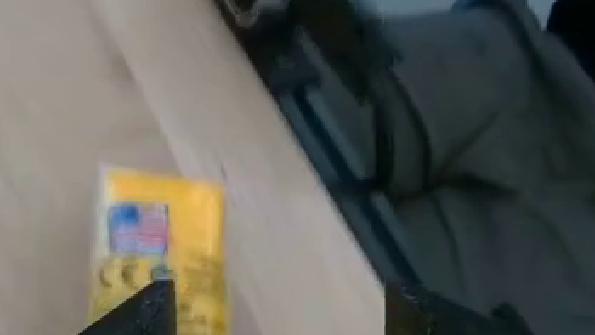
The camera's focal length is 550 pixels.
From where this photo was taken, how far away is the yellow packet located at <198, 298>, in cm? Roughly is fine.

Estimated at 13 centimeters.

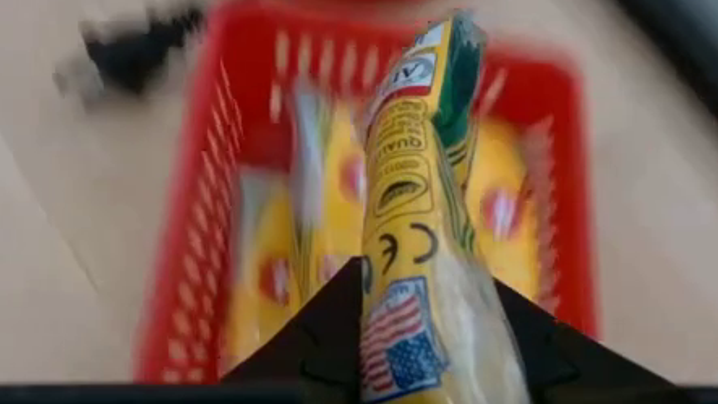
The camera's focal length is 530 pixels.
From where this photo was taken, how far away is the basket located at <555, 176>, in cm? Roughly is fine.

Estimated at 16 centimeters.

